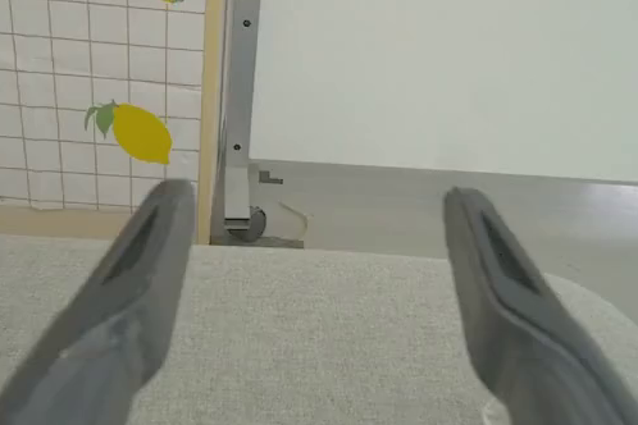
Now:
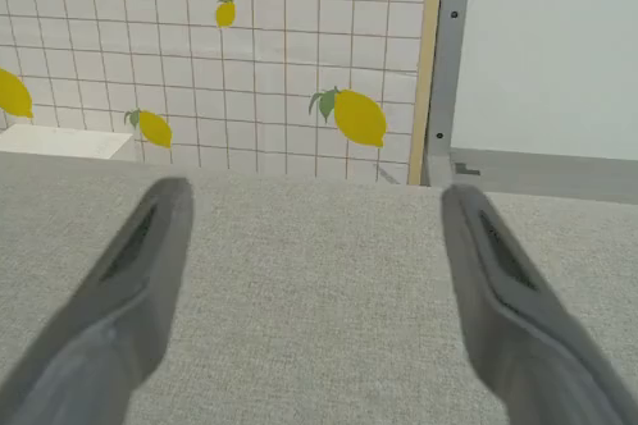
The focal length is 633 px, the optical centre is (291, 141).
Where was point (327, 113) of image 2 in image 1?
[105, 128]
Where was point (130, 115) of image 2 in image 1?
out of view
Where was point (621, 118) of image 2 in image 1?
[410, 128]
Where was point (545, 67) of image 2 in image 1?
[337, 78]
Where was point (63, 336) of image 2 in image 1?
on the gripper
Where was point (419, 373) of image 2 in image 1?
out of view
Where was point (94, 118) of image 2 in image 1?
out of view
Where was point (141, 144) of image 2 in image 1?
out of view
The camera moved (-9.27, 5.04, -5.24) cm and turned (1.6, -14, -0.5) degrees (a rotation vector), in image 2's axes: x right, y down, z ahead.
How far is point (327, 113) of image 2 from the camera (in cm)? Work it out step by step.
Same point in image 1: (105, 128)
Lens distortion: small
Without the rotation = (105, 128) rotated by (-1.6, 14, 0.5) degrees = (265, 145)
Parallax in x = 265 - 327 = -62 px
Pixels from centre = 265 - 291 = -26 px
Depth = (focal length * move right - pixels from centre * move ahead) / parallax = (633 * (-9.27) - (-26) * (-5.24)) / (-62) = (-5867.91 - 136.24) / (-62) = -6004.15 / (-62) = 96.8 cm
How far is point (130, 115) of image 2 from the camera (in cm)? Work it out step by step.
Same point in image 1: out of view, so can't triangulate
Depth by eye: about 103.1 cm
